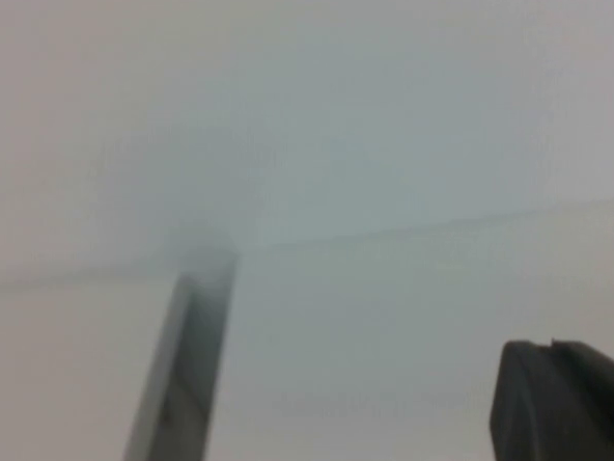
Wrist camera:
1. Let me know the depth of the spot at (259, 242). (Unit: centimeters)
63 centimeters
2. Which has the larger depth value, the spot at (186, 188) or the spot at (509, 361)?
the spot at (186, 188)
3. Next: the spot at (399, 436) or the spot at (570, 402), which is closer to the camera?
the spot at (570, 402)
4. What's the depth of the spot at (90, 362) in this frame (centimeters)?
55 centimeters
5. How far into the scene is the spot at (266, 81), counting from the camera (centimeters)?
52 centimeters
6. Please compute the straight-line distance between the spot at (90, 362) and the spot at (509, 361). (Unit: centimeters)
50 centimeters
